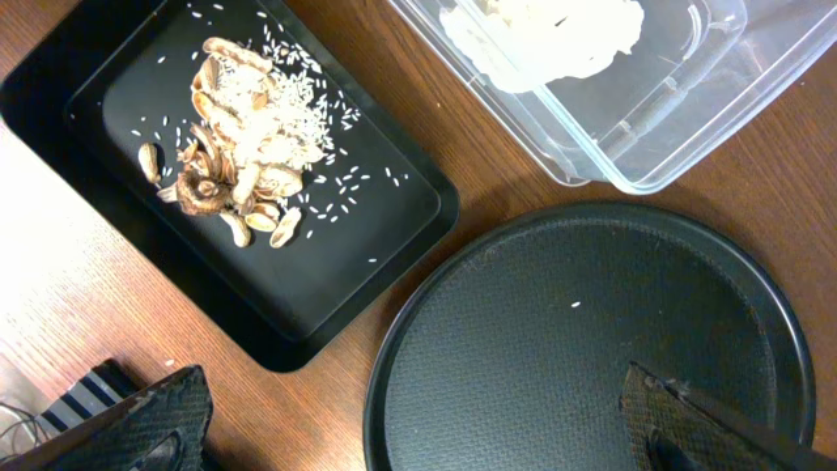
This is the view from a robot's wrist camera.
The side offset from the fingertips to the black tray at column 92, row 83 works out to 24 cm to the left.
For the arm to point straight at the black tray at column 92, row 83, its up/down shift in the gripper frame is 4 cm up.
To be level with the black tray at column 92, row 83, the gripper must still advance 26 cm.
